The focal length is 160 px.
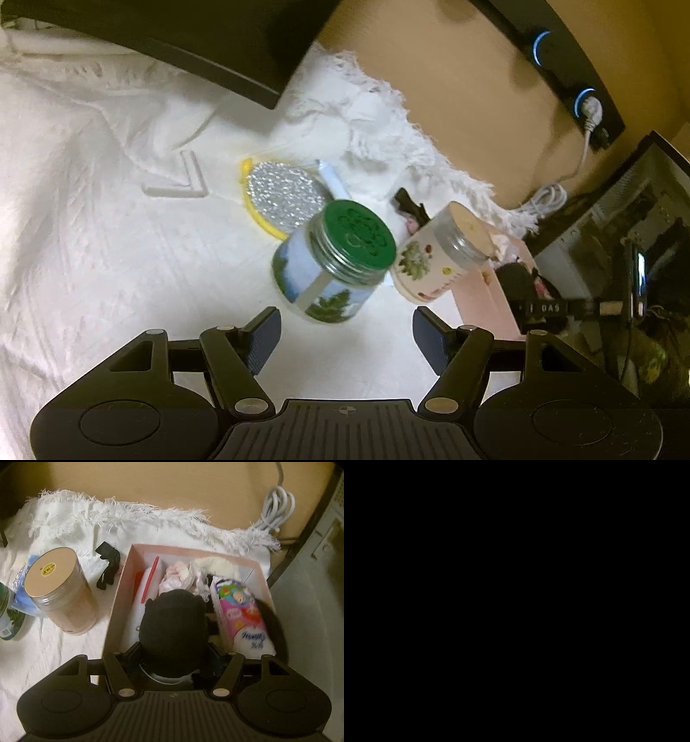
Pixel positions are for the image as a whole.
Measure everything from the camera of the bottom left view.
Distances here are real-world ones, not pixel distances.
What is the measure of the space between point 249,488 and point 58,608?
31.1cm

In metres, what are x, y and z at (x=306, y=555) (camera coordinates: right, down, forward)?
(0.195, -0.079, 0.168)

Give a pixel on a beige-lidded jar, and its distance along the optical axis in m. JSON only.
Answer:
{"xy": [62, 593], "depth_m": 0.126}

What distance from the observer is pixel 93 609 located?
0.623ft

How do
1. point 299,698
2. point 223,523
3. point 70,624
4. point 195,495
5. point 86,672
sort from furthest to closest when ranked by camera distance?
point 223,523
point 195,495
point 70,624
point 86,672
point 299,698

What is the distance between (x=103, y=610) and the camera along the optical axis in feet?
0.718

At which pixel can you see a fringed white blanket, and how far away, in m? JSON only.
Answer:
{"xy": [107, 520], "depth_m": 0.226}

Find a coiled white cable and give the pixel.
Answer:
(277, 509)

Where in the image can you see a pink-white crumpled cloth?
(181, 576)

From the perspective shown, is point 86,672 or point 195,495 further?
point 195,495

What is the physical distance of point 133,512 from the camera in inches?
9.12

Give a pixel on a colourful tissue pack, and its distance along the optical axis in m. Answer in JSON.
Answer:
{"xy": [240, 611], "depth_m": 0.159}

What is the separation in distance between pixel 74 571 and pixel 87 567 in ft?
0.462

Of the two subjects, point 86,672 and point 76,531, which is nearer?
point 86,672

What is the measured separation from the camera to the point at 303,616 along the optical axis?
0.166m

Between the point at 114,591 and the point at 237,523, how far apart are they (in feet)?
0.781

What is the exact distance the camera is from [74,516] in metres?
0.210

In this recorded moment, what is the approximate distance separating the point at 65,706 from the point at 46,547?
330mm

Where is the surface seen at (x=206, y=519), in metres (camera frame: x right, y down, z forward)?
(0.053, -0.151, 0.236)

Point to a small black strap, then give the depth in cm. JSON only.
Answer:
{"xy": [108, 569], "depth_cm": 23.7}

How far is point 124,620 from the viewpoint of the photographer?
0.185 meters

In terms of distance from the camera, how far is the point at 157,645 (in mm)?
114

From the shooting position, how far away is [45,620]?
19.2 centimetres
